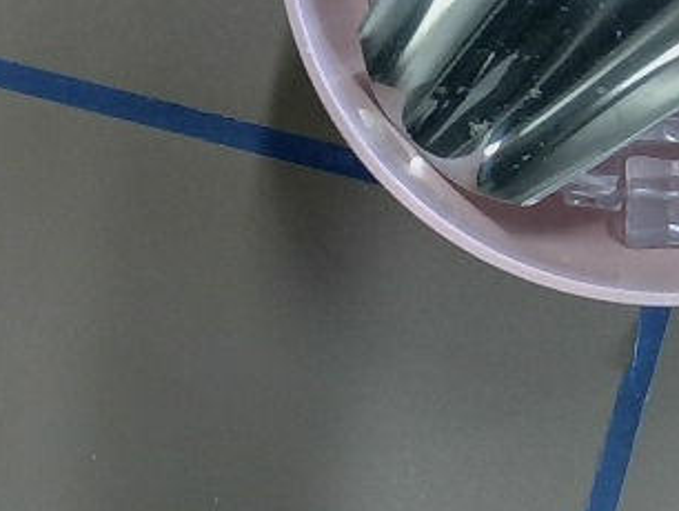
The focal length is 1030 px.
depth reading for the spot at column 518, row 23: 0.282 metres
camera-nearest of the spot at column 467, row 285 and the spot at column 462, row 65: the spot at column 462, row 65
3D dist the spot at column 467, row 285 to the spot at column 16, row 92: 0.174 metres
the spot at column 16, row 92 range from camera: 0.369 metres
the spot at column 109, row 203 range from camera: 0.369 metres
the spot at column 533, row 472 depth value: 0.361 metres
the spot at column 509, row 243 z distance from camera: 0.279 metres
